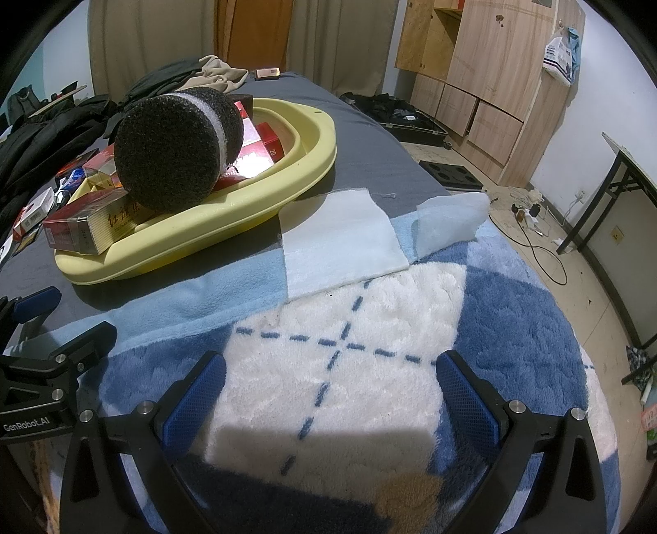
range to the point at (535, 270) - 95.1 centimetres
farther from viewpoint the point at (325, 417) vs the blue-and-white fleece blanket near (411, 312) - the blue-and-white fleece blanket near (411, 312)
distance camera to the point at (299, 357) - 11.3 centimetres
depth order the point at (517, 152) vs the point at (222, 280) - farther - the point at (517, 152)
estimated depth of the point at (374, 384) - 10.6 centimetres
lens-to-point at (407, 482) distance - 7.9 centimetres
